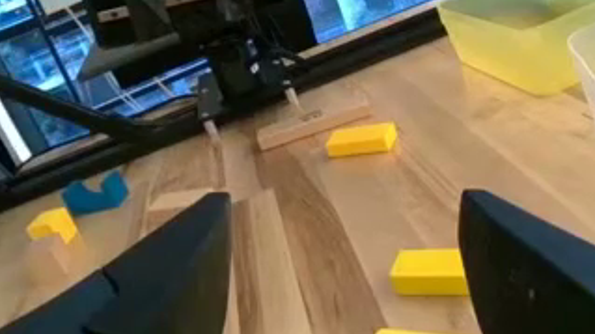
Operator: Now find how far the point at (407, 99) is from the point at (590, 185). Answer in cm.
Robot: 25.7 cm
Operator: depth from camera for the point at (83, 226)
Answer in cm.
Robot: 63.5 cm
Operator: camera to the point at (590, 185) distance pls
Answer in cm.
Robot: 40.3 cm
Operator: How far does the point at (83, 226) sit from the point at (288, 202), in cm?
Robot: 24.1 cm
Operator: Depth estimate for the point at (407, 99), please. Answer in cm.
Robot: 63.3 cm
